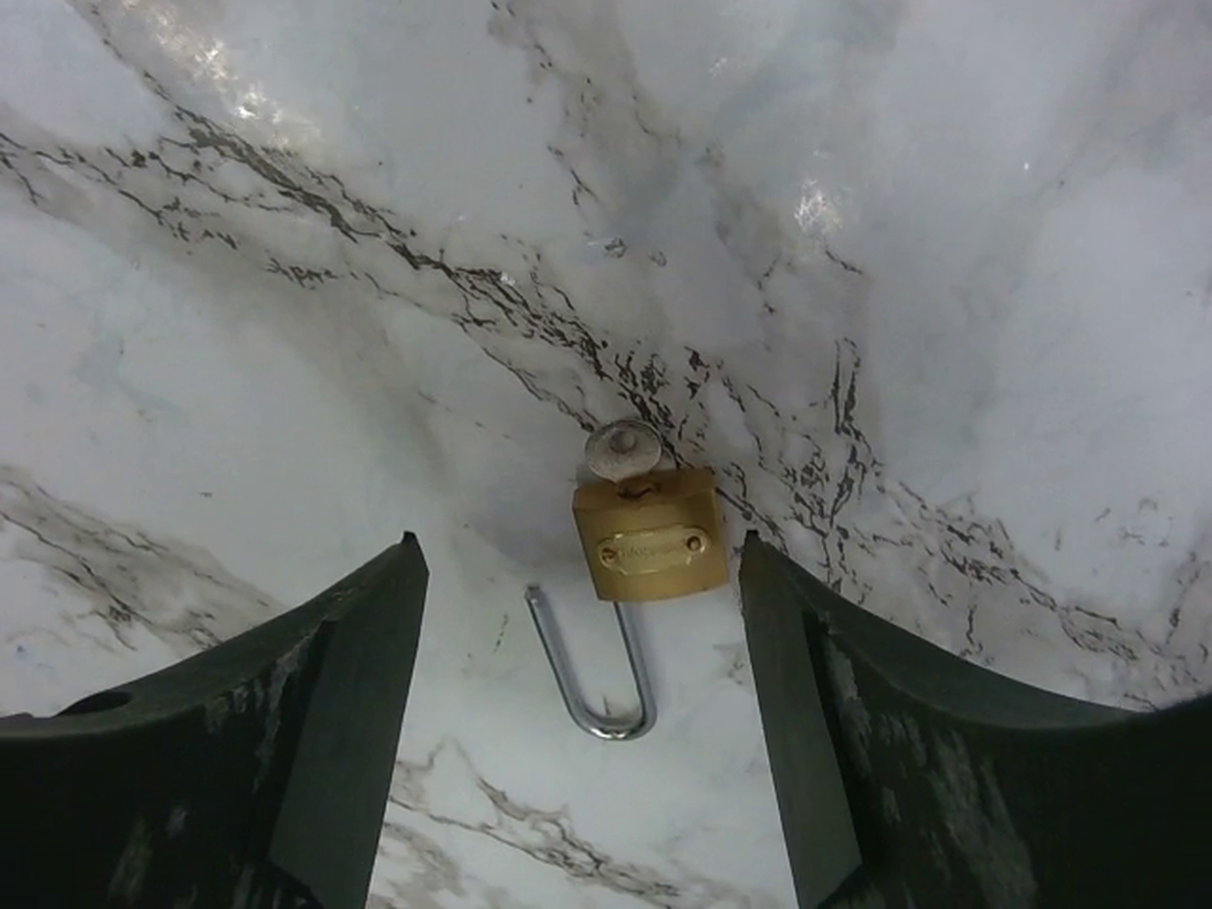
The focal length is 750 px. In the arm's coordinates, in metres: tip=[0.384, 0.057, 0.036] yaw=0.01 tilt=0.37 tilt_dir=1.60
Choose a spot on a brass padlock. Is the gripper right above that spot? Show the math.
Brass padlock: at (650, 529)
Spot straight below the gripper: (582, 528)
Offset right in the image: about 0.014 m
Offset up in the image: about 0.000 m
Image right, in the arm's axes = (cos(yaw), sin(yaw)) = (cos(0.01), sin(0.01)) = (1.000, 0.010)
Image up, in the arm's axes = (-sin(yaw), cos(yaw)) = (-0.010, 1.000)
Move = offset right * image right + offset up * image up = 0.014 * (1.000, 0.010) + 0.000 * (-0.010, 1.000) = (0.014, 0.000) m
Target = tip + move = (0.384, 0.057) + (0.014, 0.000) = (0.398, 0.057) m
Distance to move = sqrt(0.014^2 + 0.000^2) = 0.014 m
Lined up (within 0.02 m)? 0.014 < 0.02, so yes
